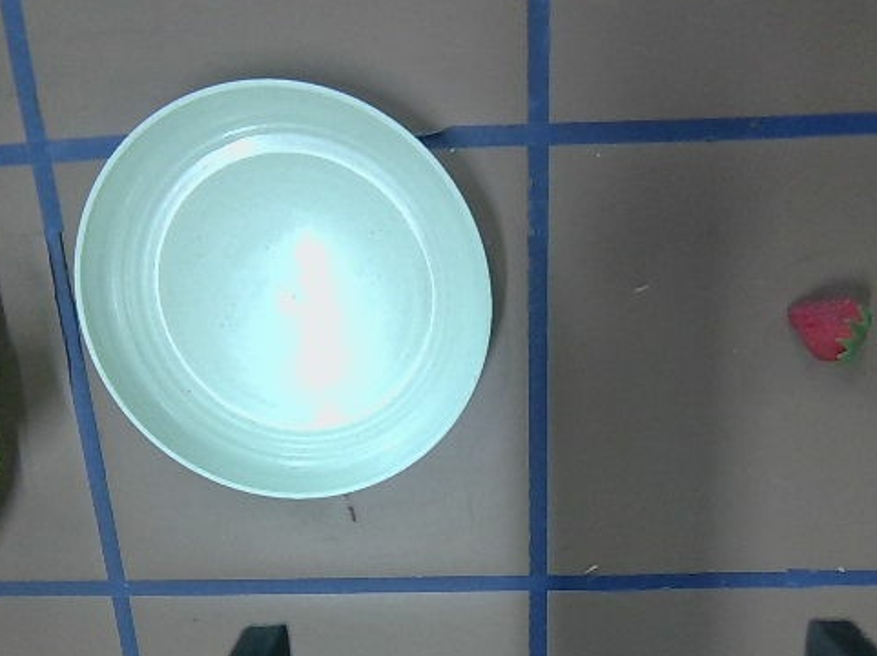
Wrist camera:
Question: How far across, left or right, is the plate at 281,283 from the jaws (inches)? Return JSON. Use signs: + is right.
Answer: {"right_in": -4.6}

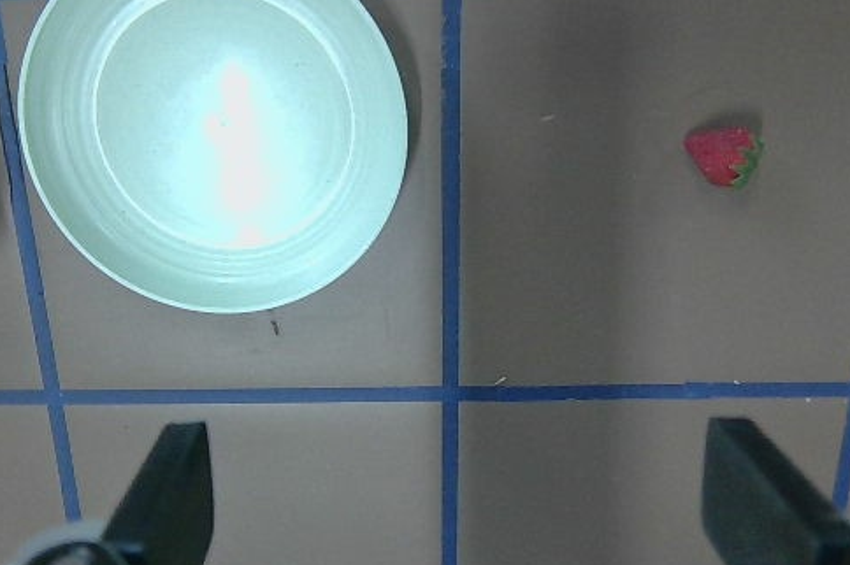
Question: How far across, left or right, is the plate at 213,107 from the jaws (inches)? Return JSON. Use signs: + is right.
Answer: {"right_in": -4.5}

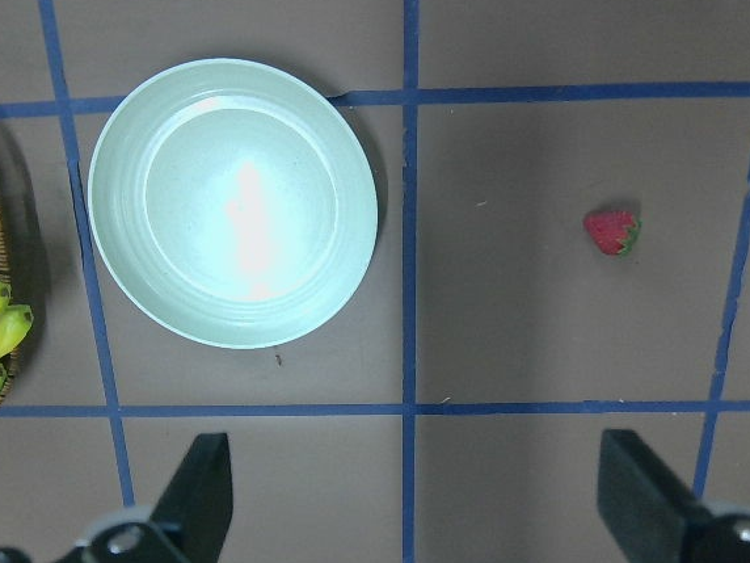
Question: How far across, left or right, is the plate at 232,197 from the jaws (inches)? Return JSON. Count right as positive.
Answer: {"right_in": -4.5}

